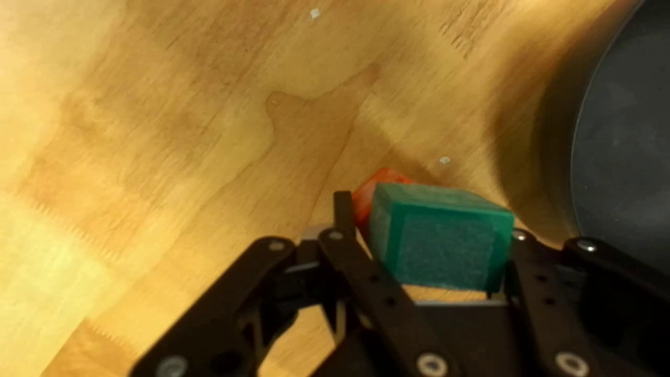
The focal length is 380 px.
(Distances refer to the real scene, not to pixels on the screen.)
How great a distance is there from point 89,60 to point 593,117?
0.271 m

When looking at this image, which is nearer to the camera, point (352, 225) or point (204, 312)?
point (204, 312)

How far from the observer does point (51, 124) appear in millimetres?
205

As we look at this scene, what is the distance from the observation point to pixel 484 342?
0.084 metres

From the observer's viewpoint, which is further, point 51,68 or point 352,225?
point 51,68

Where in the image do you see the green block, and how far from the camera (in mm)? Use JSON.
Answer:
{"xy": [444, 240], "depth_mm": 111}

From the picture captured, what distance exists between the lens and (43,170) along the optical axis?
211 mm

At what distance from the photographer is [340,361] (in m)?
0.079

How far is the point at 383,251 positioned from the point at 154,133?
0.154 meters

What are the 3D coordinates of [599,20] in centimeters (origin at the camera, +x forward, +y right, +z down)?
(16.1, 11.0, -7.1)

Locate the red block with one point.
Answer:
(369, 196)

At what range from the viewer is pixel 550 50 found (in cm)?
20.2

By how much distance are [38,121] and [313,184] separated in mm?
149

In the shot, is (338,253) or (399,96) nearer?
(338,253)

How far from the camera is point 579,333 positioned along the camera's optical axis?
0.246 ft

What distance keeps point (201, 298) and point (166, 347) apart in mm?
16

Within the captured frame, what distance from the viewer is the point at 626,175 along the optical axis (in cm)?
22.0

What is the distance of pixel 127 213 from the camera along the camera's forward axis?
218 millimetres

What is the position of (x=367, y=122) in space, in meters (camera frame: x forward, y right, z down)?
(0.209, 0.017, -0.037)
